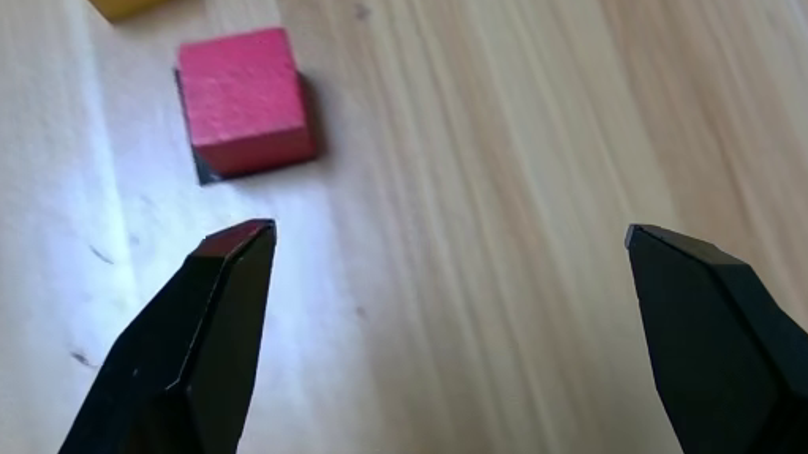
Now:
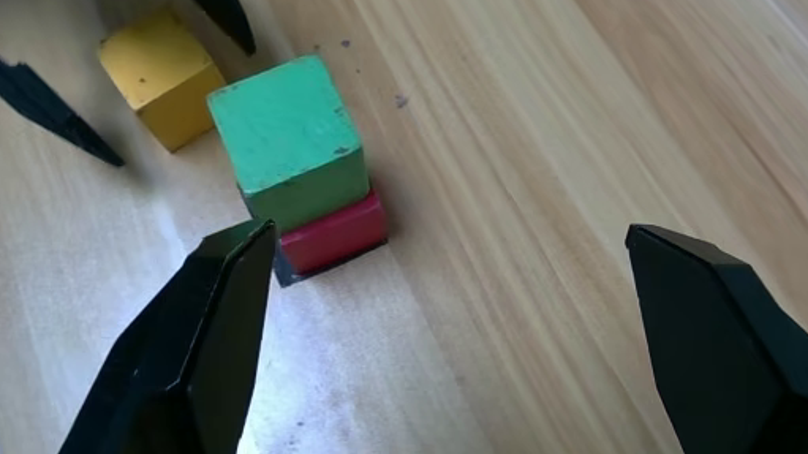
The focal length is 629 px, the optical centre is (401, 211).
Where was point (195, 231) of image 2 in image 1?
[121, 112]
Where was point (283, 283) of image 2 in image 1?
[202, 183]
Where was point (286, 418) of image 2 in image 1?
hidden
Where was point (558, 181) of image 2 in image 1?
[507, 128]
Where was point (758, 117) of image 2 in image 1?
[731, 100]
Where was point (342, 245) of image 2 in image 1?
[264, 156]
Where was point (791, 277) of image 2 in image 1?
hidden
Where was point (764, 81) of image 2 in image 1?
[749, 62]
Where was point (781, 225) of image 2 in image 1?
[722, 217]
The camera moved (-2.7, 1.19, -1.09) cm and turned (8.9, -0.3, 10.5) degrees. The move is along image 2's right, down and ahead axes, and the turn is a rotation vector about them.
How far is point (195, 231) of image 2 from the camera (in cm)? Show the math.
In image 1: (121, 112)
Lens distortion: small
Corrected for the turn = (121, 112) rotated by (-8.9, 0.3, -10.5) degrees = (122, 262)
Disparity in x = 122 - 195 = -73 px
Pixels from centre = 122 - 401 = -279 px
Depth = (focal length * move right - pixels from centre * move ahead) / disparity = (629 * (-2.7) - (-279) * (-1.09)) / (-73) = (-1698.3 - 304.11) / (-73) = -2002.41 / (-73) = 27.4 cm
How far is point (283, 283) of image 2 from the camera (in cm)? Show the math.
In image 1: (202, 183)
Lens distortion: small
Corrected for the turn = (202, 183) rotated by (-8.9, 0.3, -10.5) degrees = (211, 317)
Disparity in x = 211 - 283 = -72 px
Pixels from centre = 211 - 401 = -190 px
Depth = (focal length * move right - pixels from centre * move ahead) / disparity = (629 * (-2.7) - (-190) * (-1.09)) / (-72) = (-1698.3 - 207.1) / (-72) = -1905.4 / (-72) = 26.5 cm
